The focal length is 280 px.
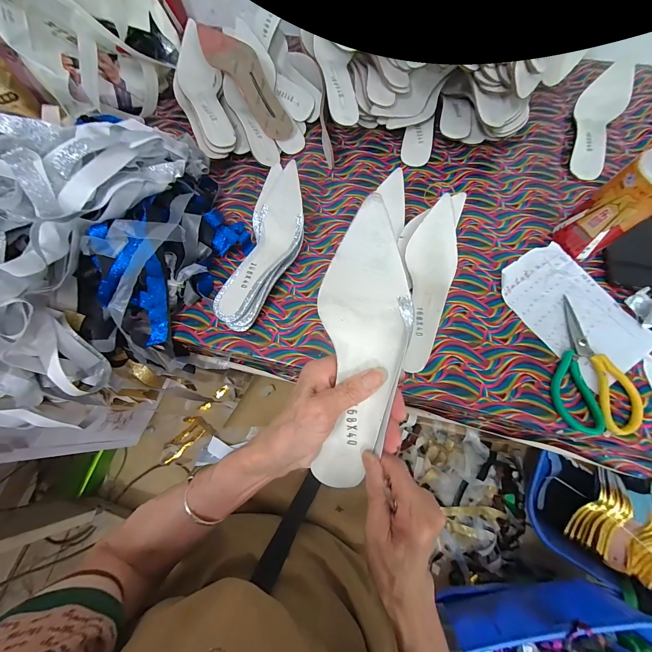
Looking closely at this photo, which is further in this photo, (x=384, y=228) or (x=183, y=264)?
(x=183, y=264)

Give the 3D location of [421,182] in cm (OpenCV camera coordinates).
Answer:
(17.4, -26.0, 51.1)

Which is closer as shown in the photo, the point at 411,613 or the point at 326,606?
the point at 411,613

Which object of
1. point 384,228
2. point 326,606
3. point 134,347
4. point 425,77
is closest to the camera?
point 384,228

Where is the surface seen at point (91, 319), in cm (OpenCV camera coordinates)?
(-35.5, -0.9, 42.5)

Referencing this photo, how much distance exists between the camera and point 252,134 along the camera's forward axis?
1.713ft

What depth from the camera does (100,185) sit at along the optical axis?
38.1 cm

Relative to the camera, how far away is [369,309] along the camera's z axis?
23.5 cm

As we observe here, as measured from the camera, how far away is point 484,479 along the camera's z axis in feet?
2.971

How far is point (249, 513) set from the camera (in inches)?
15.80

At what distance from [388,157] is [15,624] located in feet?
2.342

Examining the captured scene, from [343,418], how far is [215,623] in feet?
0.530

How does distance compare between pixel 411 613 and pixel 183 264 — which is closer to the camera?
pixel 411 613

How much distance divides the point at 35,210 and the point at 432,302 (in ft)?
1.761

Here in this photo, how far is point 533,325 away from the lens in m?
0.419

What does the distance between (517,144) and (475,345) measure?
16.70 inches

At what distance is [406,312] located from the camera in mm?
225

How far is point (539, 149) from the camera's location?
0.534 metres

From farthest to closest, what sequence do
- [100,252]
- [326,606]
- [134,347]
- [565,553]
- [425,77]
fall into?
[565,553] → [425,77] → [134,347] → [100,252] → [326,606]

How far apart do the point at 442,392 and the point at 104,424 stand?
3.174 feet

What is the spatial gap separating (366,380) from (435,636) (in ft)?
0.767

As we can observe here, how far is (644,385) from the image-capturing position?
38.8 cm

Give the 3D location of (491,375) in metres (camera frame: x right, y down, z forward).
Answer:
(0.230, 0.069, 0.393)
